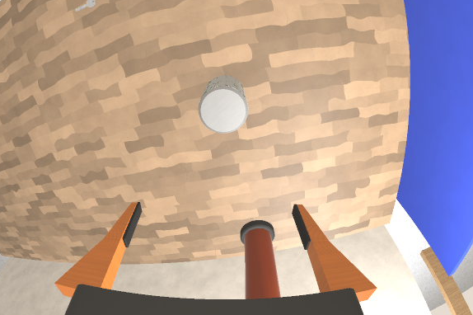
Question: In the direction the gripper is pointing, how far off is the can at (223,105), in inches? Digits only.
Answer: 8.8

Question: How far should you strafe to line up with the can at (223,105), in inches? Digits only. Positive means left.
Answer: -0.3

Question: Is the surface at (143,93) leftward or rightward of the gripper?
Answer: left

